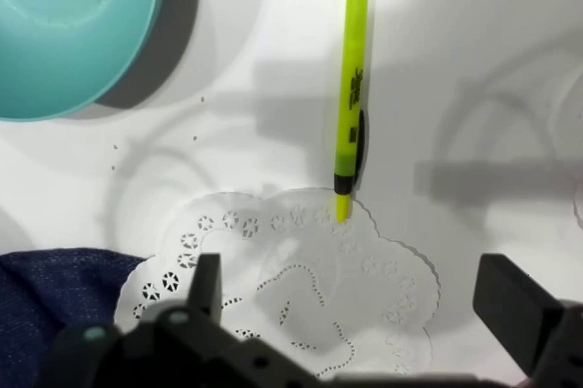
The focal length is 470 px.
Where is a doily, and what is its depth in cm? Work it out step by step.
Location: (303, 293)
Edges: (158, 243), (434, 310)
Size in pixels = sqrt((434 - 158)^2 + (310 - 243)^2) = 284 px
Physical size: about 21.1 cm
Distance = focal length * physical size / size in pixels = 470 * 21.1 / 284 = 34.9 cm
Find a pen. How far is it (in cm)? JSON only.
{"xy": [352, 100], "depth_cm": 28.6}
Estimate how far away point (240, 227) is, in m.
0.334
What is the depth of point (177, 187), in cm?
32.7
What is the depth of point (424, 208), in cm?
32.1
